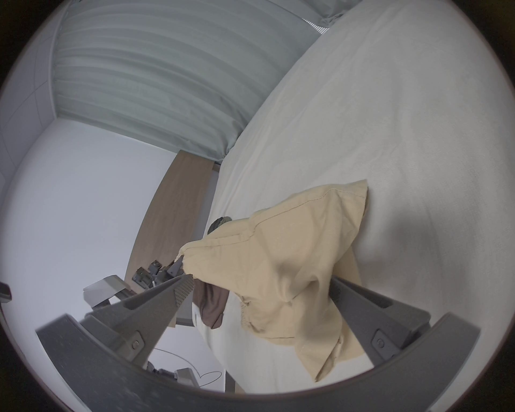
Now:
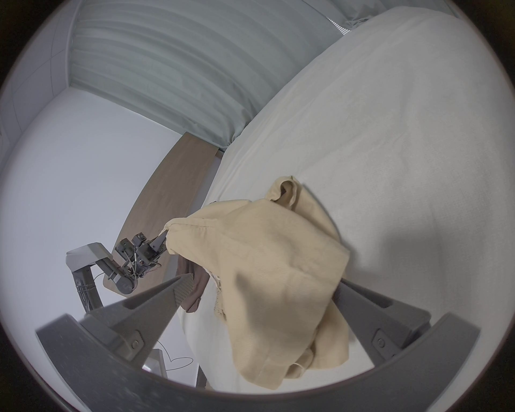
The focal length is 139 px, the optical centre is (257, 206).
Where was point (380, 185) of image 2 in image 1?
[381, 195]
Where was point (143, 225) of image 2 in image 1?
[151, 248]
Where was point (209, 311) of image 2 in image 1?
[235, 324]
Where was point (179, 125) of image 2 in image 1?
[172, 144]
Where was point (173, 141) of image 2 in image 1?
[169, 160]
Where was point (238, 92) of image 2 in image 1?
[226, 105]
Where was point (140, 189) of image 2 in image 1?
[143, 213]
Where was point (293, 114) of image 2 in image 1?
[287, 124]
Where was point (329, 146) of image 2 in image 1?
[330, 158]
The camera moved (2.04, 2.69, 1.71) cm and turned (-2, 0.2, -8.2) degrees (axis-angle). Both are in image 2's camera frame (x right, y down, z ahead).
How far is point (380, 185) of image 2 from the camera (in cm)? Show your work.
In image 1: (381, 195)
Lens distortion: too large to triangulate
Estimated depth ≈ 12.0 cm
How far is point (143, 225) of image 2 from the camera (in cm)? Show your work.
In image 1: (151, 248)
Lens distortion: too large to triangulate
Estimated depth ≈ 79.9 cm
